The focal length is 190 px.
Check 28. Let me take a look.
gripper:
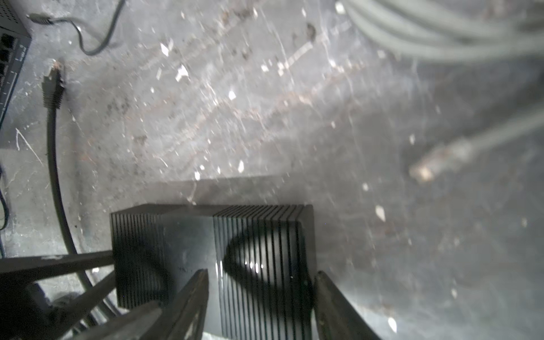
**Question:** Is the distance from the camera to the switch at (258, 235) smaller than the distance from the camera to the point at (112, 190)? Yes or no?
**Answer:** Yes.

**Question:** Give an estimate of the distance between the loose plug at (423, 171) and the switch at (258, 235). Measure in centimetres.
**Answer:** It comes to 8.1 centimetres.

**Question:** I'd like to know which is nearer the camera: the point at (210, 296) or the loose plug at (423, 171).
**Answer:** The loose plug at (423, 171) is closer.

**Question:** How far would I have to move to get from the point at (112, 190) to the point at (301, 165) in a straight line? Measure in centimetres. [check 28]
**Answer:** Close to 17.3 centimetres.

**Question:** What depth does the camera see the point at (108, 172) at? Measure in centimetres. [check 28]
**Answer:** I'd say 17.7 centimetres.

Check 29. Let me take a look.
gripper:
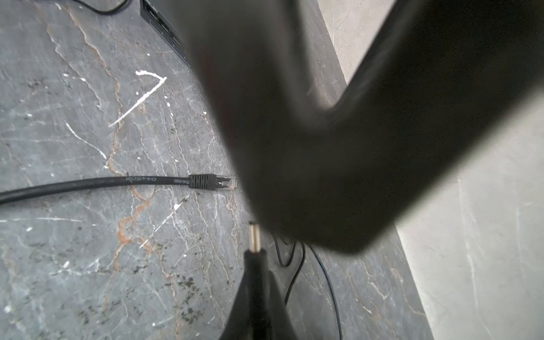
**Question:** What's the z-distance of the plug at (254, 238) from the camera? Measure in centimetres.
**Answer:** Looks like 6.3 centimetres.

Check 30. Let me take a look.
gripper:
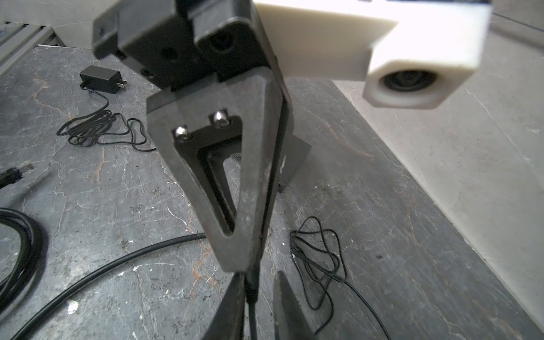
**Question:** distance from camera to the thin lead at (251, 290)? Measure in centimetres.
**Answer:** I'd estimate 9.6 centimetres.

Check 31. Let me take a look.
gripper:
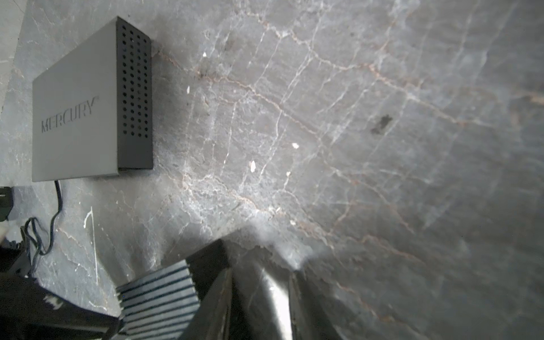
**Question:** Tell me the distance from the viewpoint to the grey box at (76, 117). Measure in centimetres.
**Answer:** I'd estimate 15.6 centimetres.

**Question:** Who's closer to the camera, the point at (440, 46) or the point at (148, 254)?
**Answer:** The point at (440, 46) sits closer.

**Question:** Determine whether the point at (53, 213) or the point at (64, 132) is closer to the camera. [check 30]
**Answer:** The point at (53, 213) sits closer.

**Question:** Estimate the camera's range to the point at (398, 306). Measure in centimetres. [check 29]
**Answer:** Somewhere near 28.3 centimetres.

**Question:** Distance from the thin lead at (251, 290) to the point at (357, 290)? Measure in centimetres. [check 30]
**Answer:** They're about 19.1 centimetres apart.

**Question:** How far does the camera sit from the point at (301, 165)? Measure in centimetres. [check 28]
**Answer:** It's about 11.5 centimetres away.

